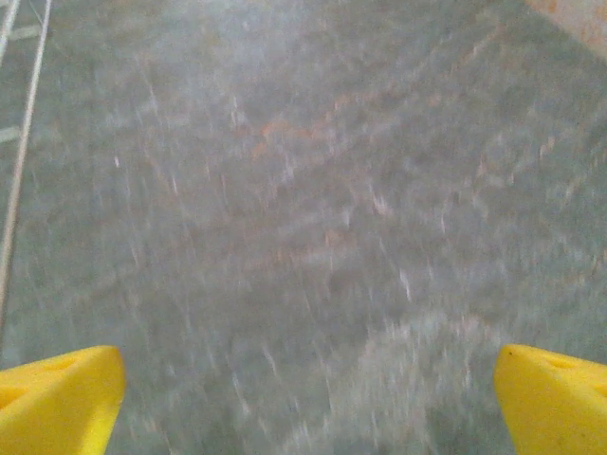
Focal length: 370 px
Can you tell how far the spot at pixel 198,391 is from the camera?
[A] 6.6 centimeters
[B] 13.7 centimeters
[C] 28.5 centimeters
[B]
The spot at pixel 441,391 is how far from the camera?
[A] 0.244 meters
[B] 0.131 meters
[B]
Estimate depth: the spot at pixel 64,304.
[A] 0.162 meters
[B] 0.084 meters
[A]
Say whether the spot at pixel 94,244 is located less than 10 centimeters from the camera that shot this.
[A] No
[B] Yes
[A]
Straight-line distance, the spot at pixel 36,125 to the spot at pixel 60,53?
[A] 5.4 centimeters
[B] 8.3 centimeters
[B]
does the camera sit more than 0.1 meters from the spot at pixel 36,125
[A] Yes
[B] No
[A]
